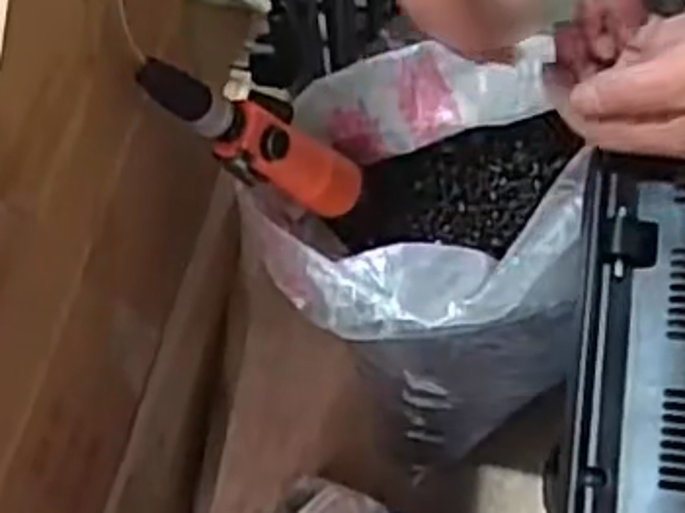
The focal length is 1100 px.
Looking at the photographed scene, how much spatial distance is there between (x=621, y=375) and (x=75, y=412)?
12.61 inches

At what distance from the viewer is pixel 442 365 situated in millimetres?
711

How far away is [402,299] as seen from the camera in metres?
0.628

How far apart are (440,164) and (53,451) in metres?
0.335

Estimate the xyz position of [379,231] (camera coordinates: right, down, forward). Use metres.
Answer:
(0.026, -0.018, 0.785)

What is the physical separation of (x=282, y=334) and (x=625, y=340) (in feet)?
1.359

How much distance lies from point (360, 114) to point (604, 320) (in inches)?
10.39

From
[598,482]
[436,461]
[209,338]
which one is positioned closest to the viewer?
[598,482]

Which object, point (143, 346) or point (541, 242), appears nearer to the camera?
point (541, 242)

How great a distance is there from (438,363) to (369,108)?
176 mm

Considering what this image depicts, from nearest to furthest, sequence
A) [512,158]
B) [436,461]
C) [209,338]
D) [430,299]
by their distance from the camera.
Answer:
[430,299]
[512,158]
[436,461]
[209,338]

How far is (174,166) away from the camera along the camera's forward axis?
29.66 inches

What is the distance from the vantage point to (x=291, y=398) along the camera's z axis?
2.926ft

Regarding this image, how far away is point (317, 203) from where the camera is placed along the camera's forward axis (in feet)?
2.300

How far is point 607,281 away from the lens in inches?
21.39

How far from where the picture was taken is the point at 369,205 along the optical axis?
2.577 feet

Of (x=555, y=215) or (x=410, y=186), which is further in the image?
(x=410, y=186)

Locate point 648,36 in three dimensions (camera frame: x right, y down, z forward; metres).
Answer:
(0.151, -0.109, 0.556)

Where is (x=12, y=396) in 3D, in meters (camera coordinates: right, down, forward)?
(-0.163, 0.070, 0.536)

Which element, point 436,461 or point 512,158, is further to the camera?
point 436,461

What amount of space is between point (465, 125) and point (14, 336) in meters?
0.347

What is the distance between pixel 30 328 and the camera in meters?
0.540

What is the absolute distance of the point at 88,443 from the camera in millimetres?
704
